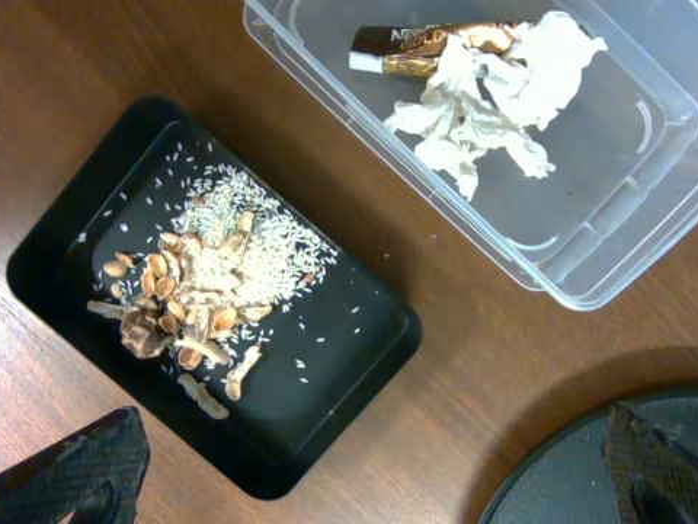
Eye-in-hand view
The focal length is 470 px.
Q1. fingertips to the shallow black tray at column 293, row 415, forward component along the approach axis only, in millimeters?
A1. 218 millimeters

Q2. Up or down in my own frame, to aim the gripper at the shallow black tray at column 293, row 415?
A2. down

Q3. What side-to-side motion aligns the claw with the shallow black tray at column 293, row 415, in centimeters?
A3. left by 7.1 centimeters

